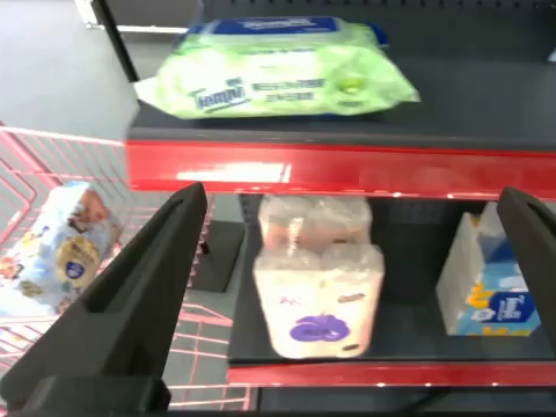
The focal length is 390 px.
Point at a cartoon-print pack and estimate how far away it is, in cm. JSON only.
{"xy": [56, 250], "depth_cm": 53.3}
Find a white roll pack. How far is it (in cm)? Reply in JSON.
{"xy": [317, 289], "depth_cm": 46.4}
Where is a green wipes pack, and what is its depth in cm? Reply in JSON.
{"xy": [275, 71], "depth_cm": 26.0}
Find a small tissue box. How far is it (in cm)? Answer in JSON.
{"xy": [483, 289], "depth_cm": 50.9}
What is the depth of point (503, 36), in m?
0.42
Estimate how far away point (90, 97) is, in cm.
197.0
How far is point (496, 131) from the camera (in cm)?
29.3
